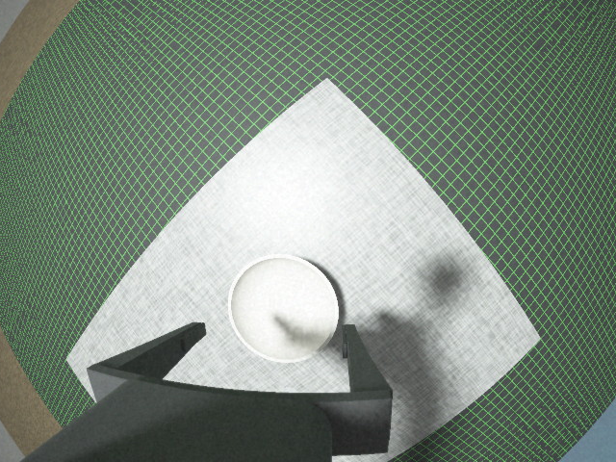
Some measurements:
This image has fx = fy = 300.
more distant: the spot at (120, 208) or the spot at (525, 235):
The spot at (120, 208).
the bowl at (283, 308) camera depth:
26.4 cm.
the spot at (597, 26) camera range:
20.9 cm.
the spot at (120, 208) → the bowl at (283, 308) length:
21.6 cm.
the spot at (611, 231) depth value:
21.8 cm.
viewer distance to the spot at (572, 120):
22.5 cm.
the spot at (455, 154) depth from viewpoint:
24.7 cm.
